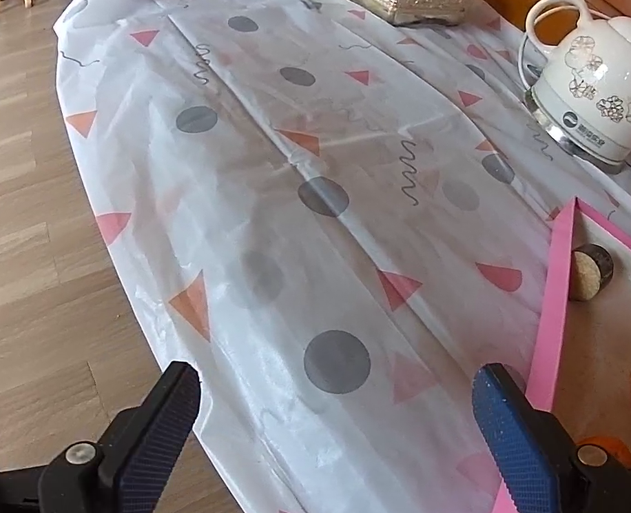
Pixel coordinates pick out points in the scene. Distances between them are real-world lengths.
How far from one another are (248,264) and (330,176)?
0.084 metres

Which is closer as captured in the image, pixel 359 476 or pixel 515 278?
pixel 359 476

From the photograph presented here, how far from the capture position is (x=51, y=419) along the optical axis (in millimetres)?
557

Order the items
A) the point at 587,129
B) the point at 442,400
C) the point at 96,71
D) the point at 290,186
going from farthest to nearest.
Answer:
the point at 587,129 > the point at 96,71 > the point at 290,186 > the point at 442,400

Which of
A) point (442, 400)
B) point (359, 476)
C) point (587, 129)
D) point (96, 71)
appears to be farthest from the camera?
point (587, 129)

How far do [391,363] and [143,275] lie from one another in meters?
0.137

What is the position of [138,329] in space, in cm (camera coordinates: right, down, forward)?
(-31.1, 12.9, 69.2)

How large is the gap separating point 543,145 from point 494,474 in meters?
0.326

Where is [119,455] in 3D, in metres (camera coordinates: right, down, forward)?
(-0.039, 0.039, 0.070)

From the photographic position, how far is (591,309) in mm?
253

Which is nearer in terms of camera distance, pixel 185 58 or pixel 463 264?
pixel 463 264

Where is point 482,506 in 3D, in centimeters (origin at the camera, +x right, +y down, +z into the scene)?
(7.6, 11.7, 16.1)

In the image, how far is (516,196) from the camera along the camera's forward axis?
0.312 m

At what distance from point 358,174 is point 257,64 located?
143 millimetres

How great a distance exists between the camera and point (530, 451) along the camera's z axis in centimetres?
7.2

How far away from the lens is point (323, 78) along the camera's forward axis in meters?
0.341

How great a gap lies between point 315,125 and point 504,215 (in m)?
0.154

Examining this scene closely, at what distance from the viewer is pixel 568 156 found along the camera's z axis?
385 millimetres

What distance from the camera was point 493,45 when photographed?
519 millimetres

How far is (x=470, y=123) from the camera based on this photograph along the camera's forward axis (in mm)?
338

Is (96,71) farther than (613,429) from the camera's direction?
Yes

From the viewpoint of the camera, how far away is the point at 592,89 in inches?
13.82

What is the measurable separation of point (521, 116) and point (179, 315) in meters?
0.388
